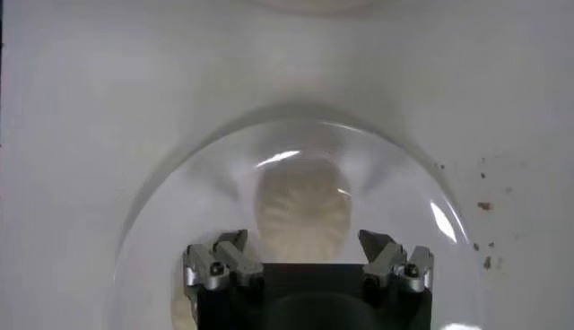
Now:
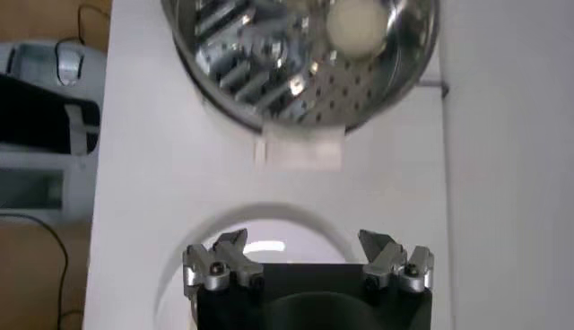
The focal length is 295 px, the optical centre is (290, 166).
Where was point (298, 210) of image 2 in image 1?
[349, 113]
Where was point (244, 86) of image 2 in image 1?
out of view
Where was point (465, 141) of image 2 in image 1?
out of view
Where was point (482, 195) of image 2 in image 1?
out of view
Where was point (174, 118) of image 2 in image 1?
out of view
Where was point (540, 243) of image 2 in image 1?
out of view
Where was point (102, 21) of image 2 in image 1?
out of view
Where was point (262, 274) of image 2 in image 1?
on the gripper
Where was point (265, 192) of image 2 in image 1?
[290, 84]
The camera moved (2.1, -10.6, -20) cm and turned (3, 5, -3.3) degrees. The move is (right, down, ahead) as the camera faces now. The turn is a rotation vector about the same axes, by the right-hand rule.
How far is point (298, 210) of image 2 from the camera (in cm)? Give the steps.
In image 1: (349, 113)
Lens distortion: small
Without the rotation = (349, 113) rotated by (-3, -5, 3.3) degrees = (325, 132)
Shift in y = 132 - 210 = -78 px
Pixels from centre = 132 - 166 = -34 px
Depth = (focal length × move down - pixels from centre × move ahead) / shift = (295 × (-10.6) - (-34) × (-20)) / (-78) = (-3127 - 680) / (-78) = -3807 / (-78) = 48.8 cm
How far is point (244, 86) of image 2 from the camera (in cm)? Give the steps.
In image 1: out of view, so can't triangulate
Estimated depth ≈ 34.5 cm
